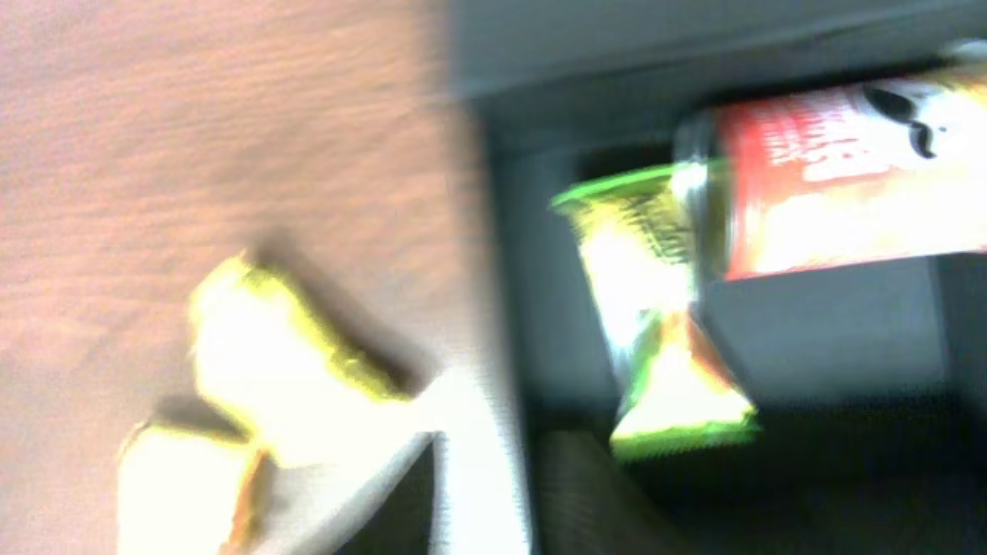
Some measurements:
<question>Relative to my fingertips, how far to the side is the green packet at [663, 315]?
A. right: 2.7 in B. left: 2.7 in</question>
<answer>A.</answer>
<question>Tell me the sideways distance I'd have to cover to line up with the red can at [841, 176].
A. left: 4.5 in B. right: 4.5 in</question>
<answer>B.</answer>
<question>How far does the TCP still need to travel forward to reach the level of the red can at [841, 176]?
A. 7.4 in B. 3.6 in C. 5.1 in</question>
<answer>B.</answer>
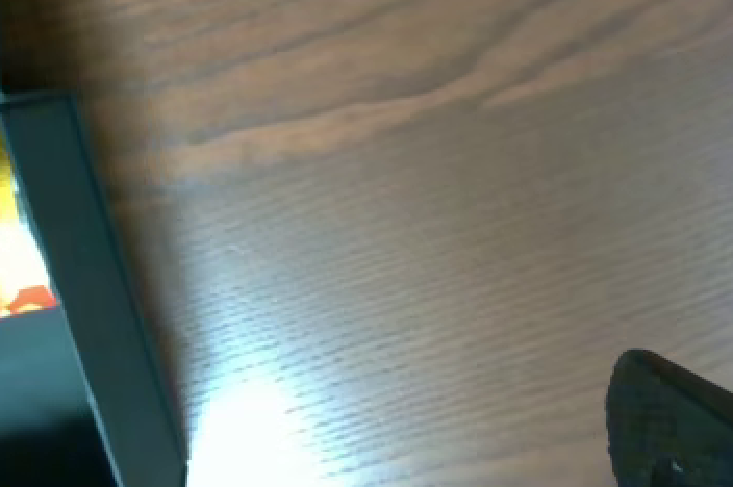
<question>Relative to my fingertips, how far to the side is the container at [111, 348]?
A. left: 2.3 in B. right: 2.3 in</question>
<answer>A.</answer>
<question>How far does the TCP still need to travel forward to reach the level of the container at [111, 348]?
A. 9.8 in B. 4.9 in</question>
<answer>B.</answer>
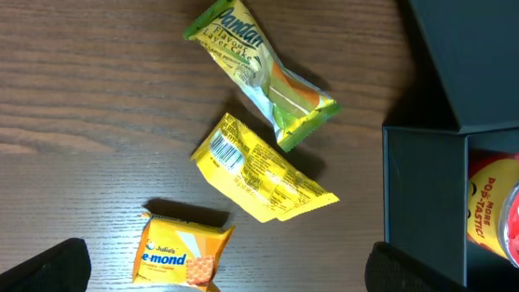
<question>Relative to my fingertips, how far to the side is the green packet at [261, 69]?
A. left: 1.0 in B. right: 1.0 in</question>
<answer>B.</answer>
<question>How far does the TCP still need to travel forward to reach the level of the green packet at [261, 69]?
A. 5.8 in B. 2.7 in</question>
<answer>A.</answer>
